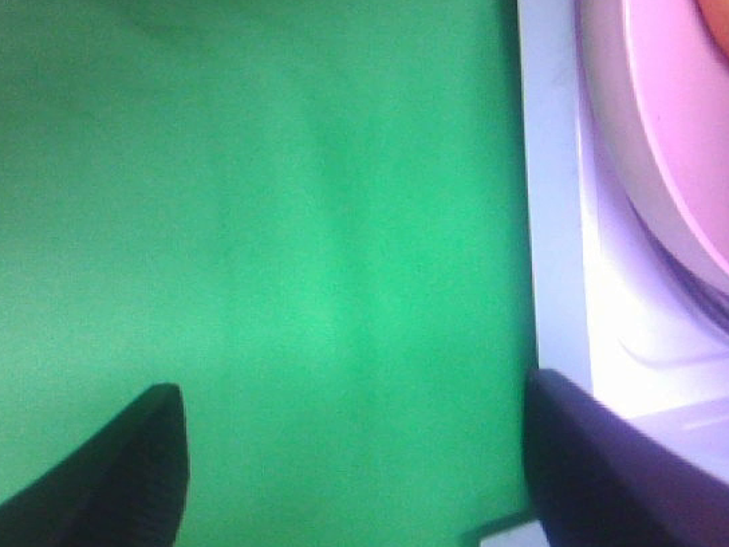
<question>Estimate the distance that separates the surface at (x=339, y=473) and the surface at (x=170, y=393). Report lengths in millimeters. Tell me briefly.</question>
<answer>distance from the surface at (x=339, y=473) to the surface at (x=170, y=393) is roughly 146 mm</answer>
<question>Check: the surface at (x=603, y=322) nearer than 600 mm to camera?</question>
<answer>yes</answer>
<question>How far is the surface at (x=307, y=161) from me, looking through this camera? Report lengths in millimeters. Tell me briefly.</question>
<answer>The surface at (x=307, y=161) is at a depth of 244 mm.</answer>
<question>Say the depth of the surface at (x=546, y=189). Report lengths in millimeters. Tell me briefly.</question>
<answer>The range from the camera to the surface at (x=546, y=189) is 254 mm.</answer>
